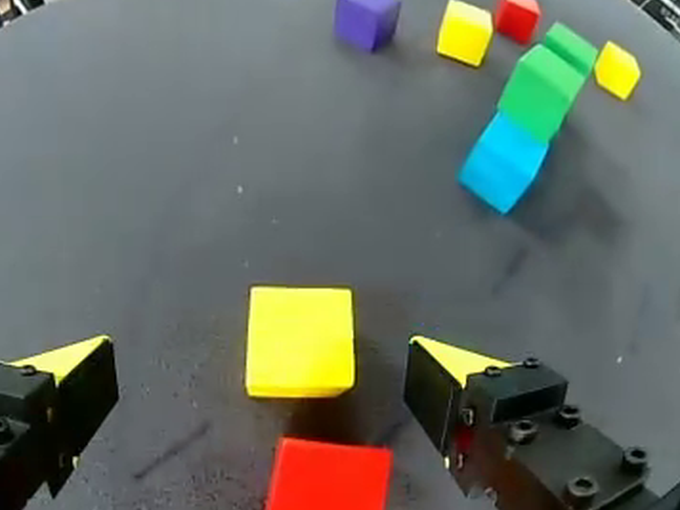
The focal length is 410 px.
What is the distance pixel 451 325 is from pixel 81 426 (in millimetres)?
130

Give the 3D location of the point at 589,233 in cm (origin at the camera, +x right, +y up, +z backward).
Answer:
(13.5, 0.6, -18.7)

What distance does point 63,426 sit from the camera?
66 millimetres

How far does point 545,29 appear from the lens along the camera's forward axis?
0.29 metres

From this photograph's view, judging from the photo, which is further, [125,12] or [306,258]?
[125,12]

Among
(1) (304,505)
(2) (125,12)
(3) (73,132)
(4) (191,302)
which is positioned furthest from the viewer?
(2) (125,12)

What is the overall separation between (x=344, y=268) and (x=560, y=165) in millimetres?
147

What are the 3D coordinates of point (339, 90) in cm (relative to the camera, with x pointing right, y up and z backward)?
(0.1, 8.8, -20.5)

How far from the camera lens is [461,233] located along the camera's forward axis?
174mm

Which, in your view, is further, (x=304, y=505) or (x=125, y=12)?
(x=125, y=12)

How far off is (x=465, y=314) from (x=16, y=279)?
0.612 ft

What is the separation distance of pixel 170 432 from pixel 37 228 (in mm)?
107

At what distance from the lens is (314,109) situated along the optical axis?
0.20 meters

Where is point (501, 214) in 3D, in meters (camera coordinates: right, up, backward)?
(0.078, 0.017, -0.182)

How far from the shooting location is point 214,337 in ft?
0.45

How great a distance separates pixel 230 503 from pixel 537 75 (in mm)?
202

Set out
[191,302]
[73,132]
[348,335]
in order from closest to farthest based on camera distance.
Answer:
[348,335] < [191,302] < [73,132]

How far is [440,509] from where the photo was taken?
0.12m

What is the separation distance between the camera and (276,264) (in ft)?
0.51

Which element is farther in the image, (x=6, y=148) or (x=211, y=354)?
(x=6, y=148)

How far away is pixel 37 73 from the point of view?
0.601 ft

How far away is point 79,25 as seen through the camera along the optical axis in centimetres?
21.0

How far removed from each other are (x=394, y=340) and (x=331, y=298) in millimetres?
42
